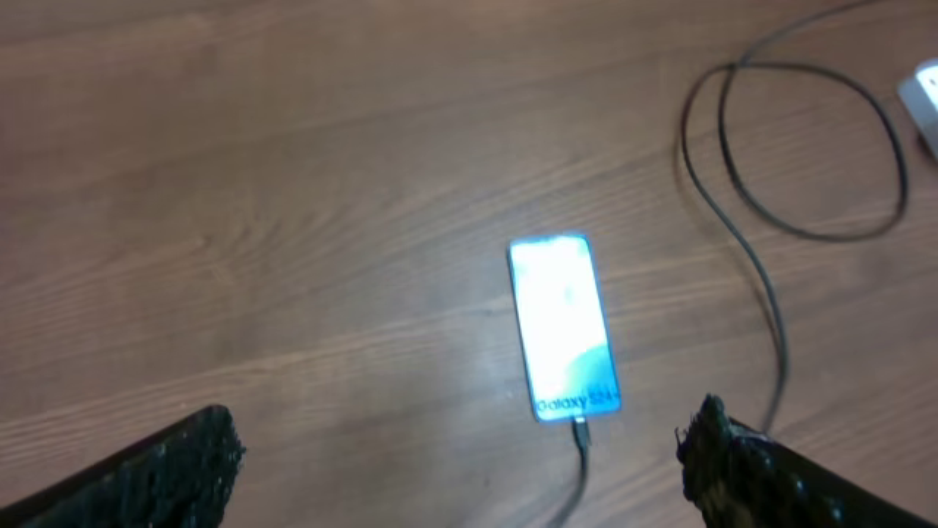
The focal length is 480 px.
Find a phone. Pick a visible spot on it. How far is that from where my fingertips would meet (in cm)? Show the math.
Where the fingertips would meet: at (465, 433), depth ≈ 9.5 cm
Phone: at (559, 305), depth ≈ 42.1 cm
Forward = object depth - fingertip depth = 42.1 - 9.5 = 32.6 cm
Right of the fingertips ≈ 7.9 cm
Down from the fingertips ≈ 0.2 cm
Total distance = √(forward² + right² + down²) = √(32.6² + 7.9² + 0.2²) = 33.5 cm
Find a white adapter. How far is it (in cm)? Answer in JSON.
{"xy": [916, 103], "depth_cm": 49.2}
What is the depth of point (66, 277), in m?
0.41
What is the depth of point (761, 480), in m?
0.08
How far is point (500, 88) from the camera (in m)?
0.49
